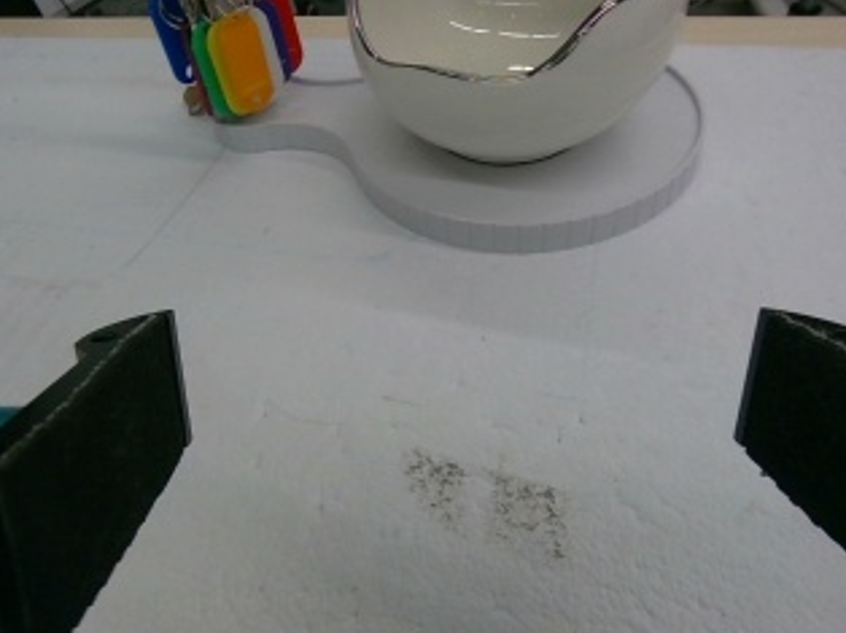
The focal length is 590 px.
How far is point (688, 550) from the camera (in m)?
0.160
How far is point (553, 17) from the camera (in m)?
0.271
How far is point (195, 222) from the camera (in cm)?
28.5
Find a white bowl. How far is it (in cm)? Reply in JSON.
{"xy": [518, 79], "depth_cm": 19.9}
